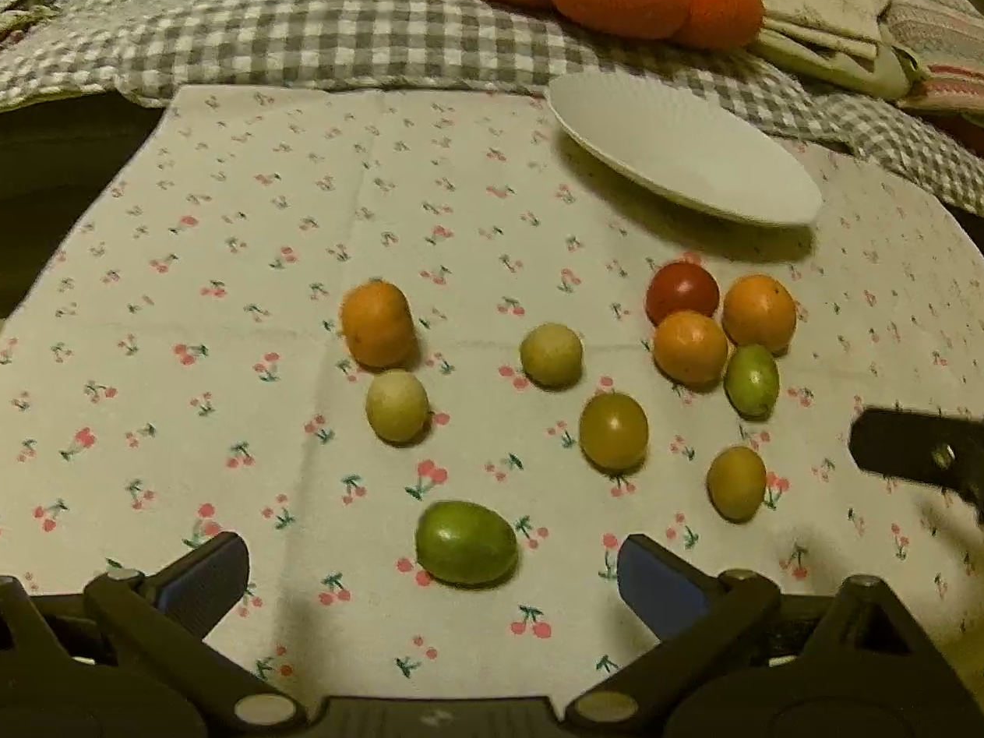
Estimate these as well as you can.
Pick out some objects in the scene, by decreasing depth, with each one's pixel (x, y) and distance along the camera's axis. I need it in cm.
white plate: [681, 146]; 40.1 cm
red tomato: [677, 286]; 26.2 cm
orange fruit: [758, 308]; 25.8 cm
green fruit: [551, 354]; 24.0 cm
orange fruit: [689, 347]; 23.9 cm
green fruit: [752, 381]; 23.6 cm
orange fruit: [376, 322]; 23.3 cm
green fruit: [397, 408]; 22.0 cm
green fruit: [613, 432]; 21.5 cm
green fruit: [736, 480]; 20.1 cm
green fruit: [459, 542]; 18.1 cm

